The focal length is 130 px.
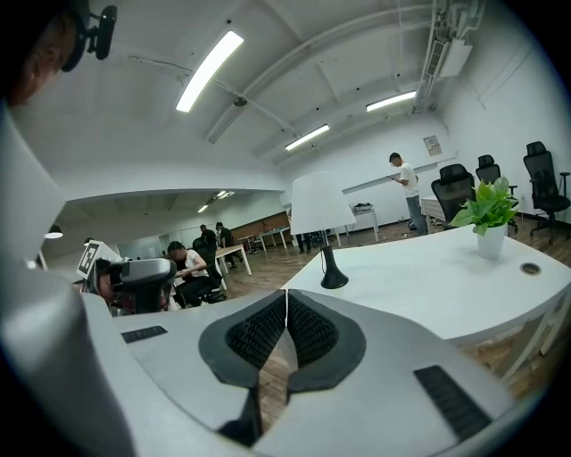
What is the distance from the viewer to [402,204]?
322.0 centimetres

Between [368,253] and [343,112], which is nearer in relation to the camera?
[368,253]

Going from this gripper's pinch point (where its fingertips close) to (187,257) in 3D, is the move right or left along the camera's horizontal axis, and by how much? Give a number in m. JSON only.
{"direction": "left", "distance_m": 1.396}

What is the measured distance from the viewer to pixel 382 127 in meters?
2.972

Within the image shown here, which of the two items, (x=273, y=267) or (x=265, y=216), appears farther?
(x=265, y=216)

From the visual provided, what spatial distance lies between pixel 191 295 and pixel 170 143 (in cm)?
295.0

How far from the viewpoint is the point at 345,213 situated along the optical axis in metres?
0.375

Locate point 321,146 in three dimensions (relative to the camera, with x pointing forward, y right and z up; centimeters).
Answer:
(404.0, 112.5, 255.0)

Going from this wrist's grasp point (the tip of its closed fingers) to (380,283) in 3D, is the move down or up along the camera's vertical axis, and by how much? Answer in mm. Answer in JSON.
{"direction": "down", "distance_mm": 132}

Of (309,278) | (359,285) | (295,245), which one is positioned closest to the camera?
(359,285)

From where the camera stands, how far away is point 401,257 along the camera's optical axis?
1.437ft

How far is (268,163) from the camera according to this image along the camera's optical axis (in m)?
4.605

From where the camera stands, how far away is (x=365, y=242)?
295.5 centimetres

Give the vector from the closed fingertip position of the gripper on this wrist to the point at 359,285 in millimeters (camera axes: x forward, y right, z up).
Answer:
(282, 240, -146)

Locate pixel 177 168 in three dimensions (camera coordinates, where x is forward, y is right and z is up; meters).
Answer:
(2.205, -2.238, 1.143)

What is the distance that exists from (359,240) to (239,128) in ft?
13.686

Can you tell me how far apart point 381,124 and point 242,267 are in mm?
6054

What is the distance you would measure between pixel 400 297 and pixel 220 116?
361.0 cm

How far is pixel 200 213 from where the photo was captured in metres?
5.318

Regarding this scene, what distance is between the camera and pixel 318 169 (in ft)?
14.304

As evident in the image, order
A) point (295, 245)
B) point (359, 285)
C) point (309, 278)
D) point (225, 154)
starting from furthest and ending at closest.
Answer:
point (295, 245)
point (225, 154)
point (309, 278)
point (359, 285)

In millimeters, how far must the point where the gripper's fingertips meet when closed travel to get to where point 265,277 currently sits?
2857

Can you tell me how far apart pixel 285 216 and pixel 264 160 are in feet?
7.486

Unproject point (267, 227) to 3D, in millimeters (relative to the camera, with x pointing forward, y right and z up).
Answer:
(5726, -866, -130)

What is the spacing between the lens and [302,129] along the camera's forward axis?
3107mm

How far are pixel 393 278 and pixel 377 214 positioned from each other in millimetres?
4175

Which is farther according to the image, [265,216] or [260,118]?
[265,216]
